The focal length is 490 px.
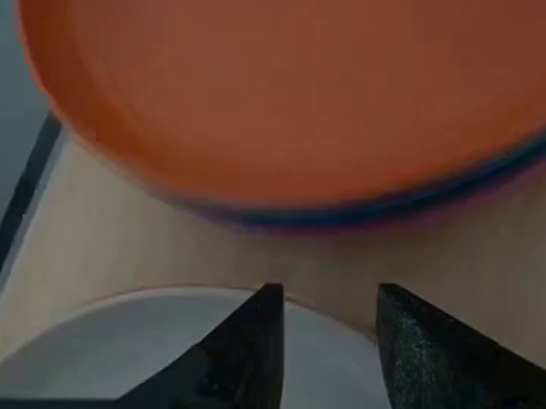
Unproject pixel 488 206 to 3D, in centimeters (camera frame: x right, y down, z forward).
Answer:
(7.8, 0.1, 17.4)

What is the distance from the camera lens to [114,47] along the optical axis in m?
0.166

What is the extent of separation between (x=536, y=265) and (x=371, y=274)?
0.185 ft

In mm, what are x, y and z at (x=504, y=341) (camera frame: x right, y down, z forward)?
(78, 46, 160)

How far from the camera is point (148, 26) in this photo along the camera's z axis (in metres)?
0.168

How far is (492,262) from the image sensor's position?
0.553 ft

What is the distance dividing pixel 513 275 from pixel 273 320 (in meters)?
0.114

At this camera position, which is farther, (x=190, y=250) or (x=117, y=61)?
(x=190, y=250)

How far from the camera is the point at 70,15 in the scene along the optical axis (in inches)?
6.46

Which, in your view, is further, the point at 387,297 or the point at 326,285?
the point at 326,285

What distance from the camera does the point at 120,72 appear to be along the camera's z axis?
0.164 m

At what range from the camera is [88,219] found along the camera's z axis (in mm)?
201

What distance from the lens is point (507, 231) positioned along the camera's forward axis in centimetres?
17.0

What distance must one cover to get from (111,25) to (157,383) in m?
0.138

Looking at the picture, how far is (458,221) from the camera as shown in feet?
0.578

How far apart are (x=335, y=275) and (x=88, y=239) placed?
0.099 metres

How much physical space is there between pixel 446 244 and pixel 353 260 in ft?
0.112

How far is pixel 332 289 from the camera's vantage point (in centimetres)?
18.1

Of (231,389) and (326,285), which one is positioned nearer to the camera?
(231,389)

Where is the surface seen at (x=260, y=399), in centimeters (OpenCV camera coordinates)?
(-0.2, 3.0, 7.4)

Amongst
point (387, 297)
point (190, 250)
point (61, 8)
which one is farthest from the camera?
point (190, 250)

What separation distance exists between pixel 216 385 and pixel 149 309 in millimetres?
96

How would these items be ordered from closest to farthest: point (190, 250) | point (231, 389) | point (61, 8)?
point (231, 389) < point (61, 8) < point (190, 250)
